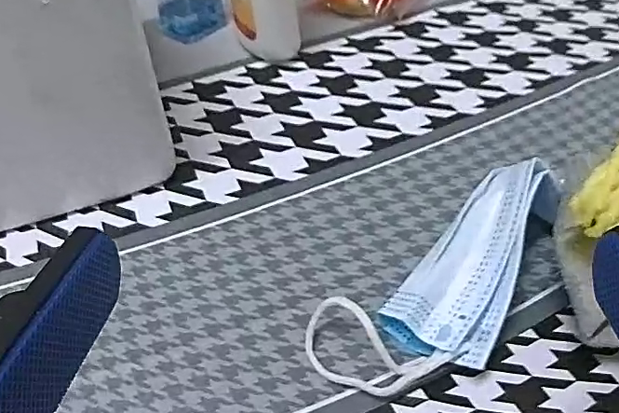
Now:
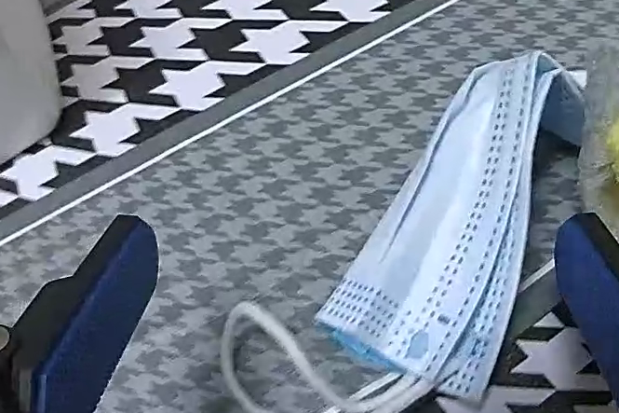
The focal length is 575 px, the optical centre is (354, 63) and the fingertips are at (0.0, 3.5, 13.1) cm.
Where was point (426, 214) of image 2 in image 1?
[454, 256]
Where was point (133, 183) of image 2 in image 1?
[237, 223]
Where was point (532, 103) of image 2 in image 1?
[528, 190]
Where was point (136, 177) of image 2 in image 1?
[240, 220]
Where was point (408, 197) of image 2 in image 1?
[443, 244]
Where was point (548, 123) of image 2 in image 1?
[537, 208]
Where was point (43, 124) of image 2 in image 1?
[159, 173]
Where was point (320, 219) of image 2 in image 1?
[378, 259]
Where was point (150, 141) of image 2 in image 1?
[250, 196]
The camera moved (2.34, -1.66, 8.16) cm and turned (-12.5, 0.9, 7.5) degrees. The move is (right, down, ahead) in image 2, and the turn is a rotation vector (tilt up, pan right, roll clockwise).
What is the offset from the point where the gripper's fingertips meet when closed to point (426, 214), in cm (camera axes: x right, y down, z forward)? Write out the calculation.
In image 1: (454, 256)
Lens distortion: too large to triangulate
Estimated depth ≈ 13.7 cm
Right of the camera = (x - centre x) × depth / focal length = (426 - 354) × 13.7 / 575 = 1.7 cm
Down from the camera = (y - centre y) × depth / focal length = (214 - 63) × 13.7 / 575 = 3.6 cm
Offset = (right, down, depth) - fingertips = (1.7, 3.6, 13.7) - (0.0, 3.5, 13.1) = (1.7, 0.1, 0.6) cm
Between the fingers? maybe
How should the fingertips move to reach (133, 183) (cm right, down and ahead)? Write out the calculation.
In image 1: (237, 223)
Lens distortion: too large to triangulate
Estimated depth ≈ 18.2 cm
Right of the camera ≈ -7.5 cm
Down from the camera ≈ 4.1 cm
Offset = (right, down, depth) - fingertips = (-7.5, 4.1, 18.2) - (0.0, 3.5, 13.1) = (-7.5, 0.6, 5.1) cm
Between the fingers? no
